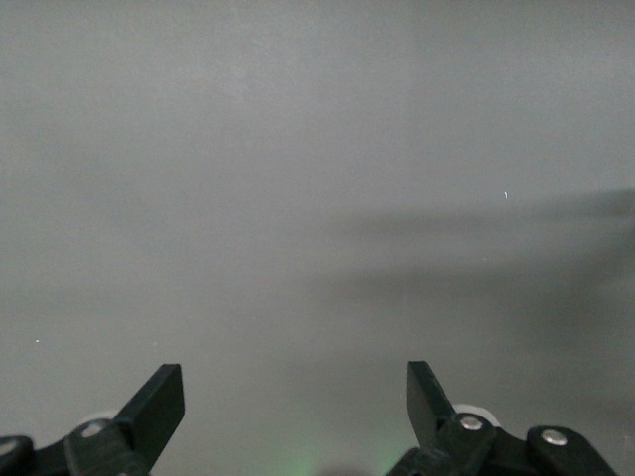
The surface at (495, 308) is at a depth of 22 inches.
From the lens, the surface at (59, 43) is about 19 inches away.
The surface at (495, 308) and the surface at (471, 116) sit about 11 inches from each other.
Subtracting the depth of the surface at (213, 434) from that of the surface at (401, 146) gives -5 inches.
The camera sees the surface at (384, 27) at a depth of 18 inches.
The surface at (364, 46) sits 18 inches from the camera.
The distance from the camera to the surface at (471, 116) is 19 inches.
